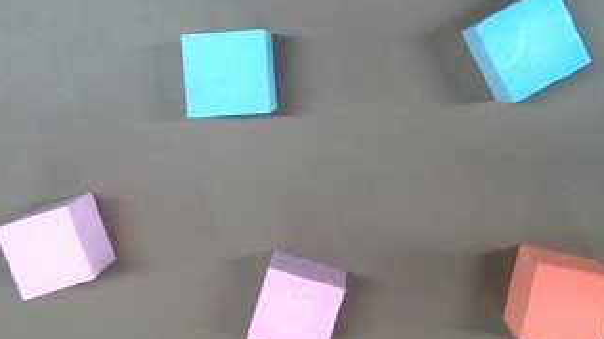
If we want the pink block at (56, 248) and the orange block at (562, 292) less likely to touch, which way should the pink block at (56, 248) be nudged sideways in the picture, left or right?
left
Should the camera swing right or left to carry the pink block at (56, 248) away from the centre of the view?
right
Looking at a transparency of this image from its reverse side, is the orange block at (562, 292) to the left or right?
left
